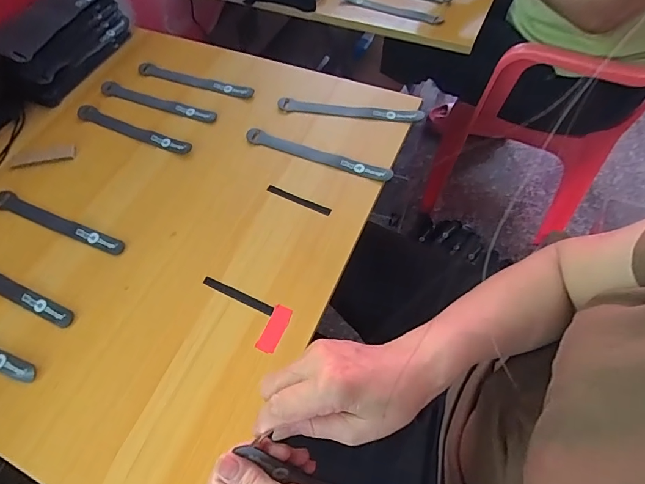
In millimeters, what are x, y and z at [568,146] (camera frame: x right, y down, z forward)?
(508, -198, 895)

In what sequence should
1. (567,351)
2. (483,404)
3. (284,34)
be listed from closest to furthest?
(567,351) < (483,404) < (284,34)

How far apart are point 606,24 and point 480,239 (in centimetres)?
51.9

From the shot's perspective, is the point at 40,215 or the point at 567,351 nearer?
the point at 567,351

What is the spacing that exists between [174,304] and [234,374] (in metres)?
0.10

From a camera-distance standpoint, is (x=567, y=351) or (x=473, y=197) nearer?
(x=567, y=351)

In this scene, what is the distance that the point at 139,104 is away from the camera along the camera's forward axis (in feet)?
1.92

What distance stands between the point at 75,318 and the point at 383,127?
452mm

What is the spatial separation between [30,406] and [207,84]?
1.543 ft

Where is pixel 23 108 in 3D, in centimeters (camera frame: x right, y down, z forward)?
(-44.3, -19.8, 56.6)

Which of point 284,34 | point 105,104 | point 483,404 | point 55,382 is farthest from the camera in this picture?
point 284,34

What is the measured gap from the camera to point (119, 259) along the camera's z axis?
444 mm

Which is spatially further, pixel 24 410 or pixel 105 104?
pixel 105 104

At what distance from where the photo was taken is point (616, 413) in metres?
0.27

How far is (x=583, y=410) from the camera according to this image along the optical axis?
0.947 feet

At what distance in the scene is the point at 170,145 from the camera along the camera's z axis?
53.3 cm

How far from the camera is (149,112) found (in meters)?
0.57

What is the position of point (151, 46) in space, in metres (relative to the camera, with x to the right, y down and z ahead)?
(-0.284, -0.321, 0.649)

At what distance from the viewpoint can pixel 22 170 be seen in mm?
507

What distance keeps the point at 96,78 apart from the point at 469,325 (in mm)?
617

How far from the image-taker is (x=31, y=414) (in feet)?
1.15

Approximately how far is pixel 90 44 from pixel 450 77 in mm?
697

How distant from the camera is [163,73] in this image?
2.024 feet
